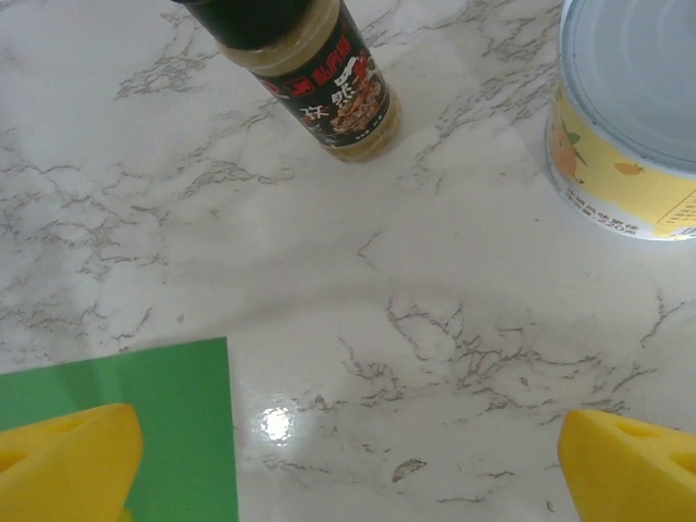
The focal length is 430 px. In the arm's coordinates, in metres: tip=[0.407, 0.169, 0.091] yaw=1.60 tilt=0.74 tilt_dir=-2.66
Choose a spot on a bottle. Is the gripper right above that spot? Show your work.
Bottle: at (302, 48)
Where the gripper would land: (427, 401)
Gap right in the image ≈ -0.015 m
Gap up in the image ≈ 0.101 m
Image right, in the arm's axes = (cos(yaw), sin(yaw)) = (cos(1.60), sin(1.60)) = (-0.029, 1.000)
Image up, in the arm's axes = (-sin(yaw), cos(yaw)) = (-1.000, -0.029)
Move = gap right × image right + gap up × image up = -0.015 × (-0.029, 1.000) + 0.101 × (-1.000, -0.029) = (-0.101, -0.018) m
Target = tip + move = (0.407, 0.169) + (-0.101, -0.018) = (0.306, 0.151) m
Length of the move = √((-0.101)² + (-0.018)²) = 0.103 m
Lined up (within 0.02 m)? 0.103 ≥ 0.02, so no
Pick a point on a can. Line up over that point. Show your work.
Can: at (622, 119)
Where the gripper would land: (427, 401)
Gap right in the image ≈ 0.062 m
Gap up in the image ≈ 0.069 m
Image right, in the arm's axes = (cos(yaw), sin(yaw)) = (cos(1.60), sin(1.60)) = (-0.029, 1.000)
Image up, in the arm's axes = (-sin(yaw), cos(yaw)) = (-1.000, -0.029)
Move = gap right × image right + gap up × image up = 0.062 × (-0.029, 1.000) + 0.069 × (-1.000, -0.029) = (-0.071, 0.060) m
Target = tip + move = (0.407, 0.169) + (-0.071, 0.060) = (0.336, 0.229) m
Length of the move = √((-0.071)² + 0.060²) = 0.093 m
Already lined up (within 0.02 m)? 0.093 ≥ 0.02, so no
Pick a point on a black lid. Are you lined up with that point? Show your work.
Black lid: at (243, 24)
Where the gripper would land: (427, 401)
Gap right in the image ≈ -0.024 m
Gap up in the image ≈ 0.100 m
Image right, in the arm's axes = (cos(yaw), sin(yaw)) = (cos(1.60), sin(1.60)) = (-0.029, 1.000)
Image up, in the arm's axes = (-sin(yaw), cos(yaw)) = (-1.000, -0.029)
Move = gap right × image right + gap up × image up = -0.024 × (-0.029, 1.000) + 0.100 × (-1.000, -0.029) = (-0.099, -0.027) m
Target = tip + move = (0.407, 0.169) + (-0.099, -0.027) = (0.308, 0.142) m
Length of the move = √((-0.099)² + (-0.027)²) = 0.103 m
Lined up (within 0.02 m)? 0.103 ≥ 0.02, so no
